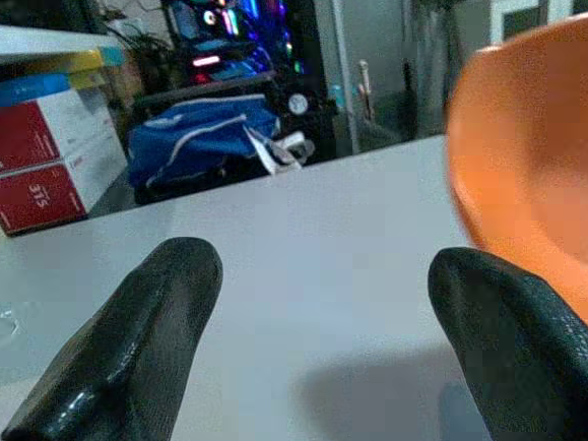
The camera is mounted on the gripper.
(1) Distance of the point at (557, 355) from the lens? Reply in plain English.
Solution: Close to 6 cm.
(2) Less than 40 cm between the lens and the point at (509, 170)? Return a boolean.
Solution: true
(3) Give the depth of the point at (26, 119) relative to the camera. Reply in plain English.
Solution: Estimated at 67 cm.
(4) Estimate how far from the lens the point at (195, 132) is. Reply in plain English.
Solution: Estimated at 75 cm.
